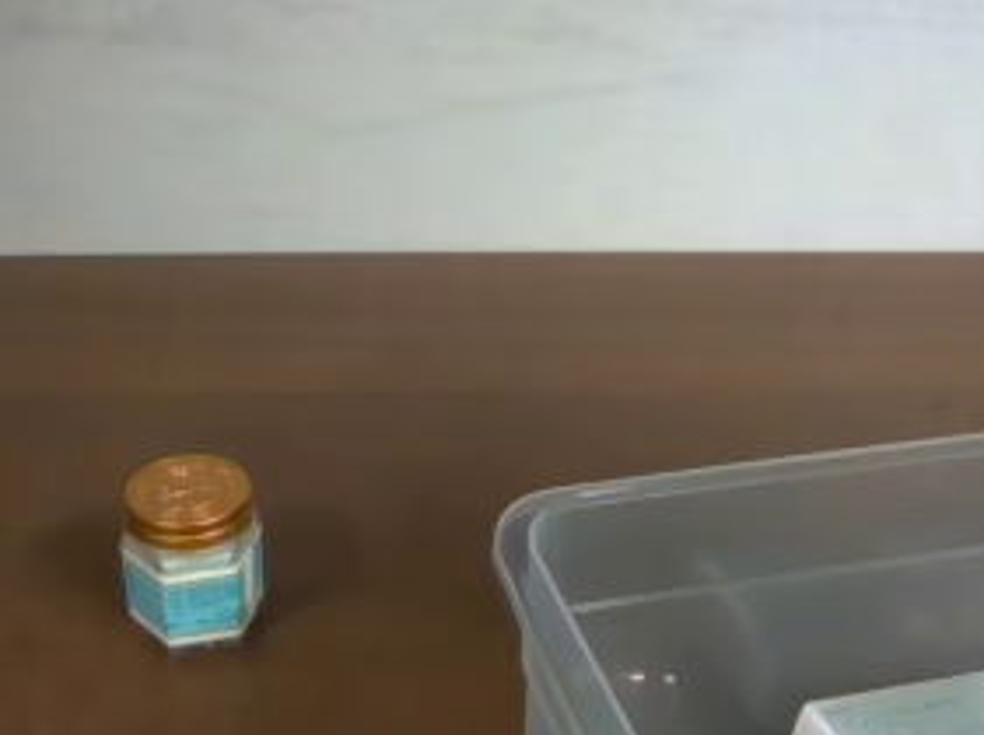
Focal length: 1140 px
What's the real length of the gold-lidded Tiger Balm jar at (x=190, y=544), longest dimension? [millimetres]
60 millimetres, roughly.

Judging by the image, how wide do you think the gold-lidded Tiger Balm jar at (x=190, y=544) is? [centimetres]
Close to 4.1 centimetres.

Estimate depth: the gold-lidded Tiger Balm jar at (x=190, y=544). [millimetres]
I'd estimate 340 millimetres.

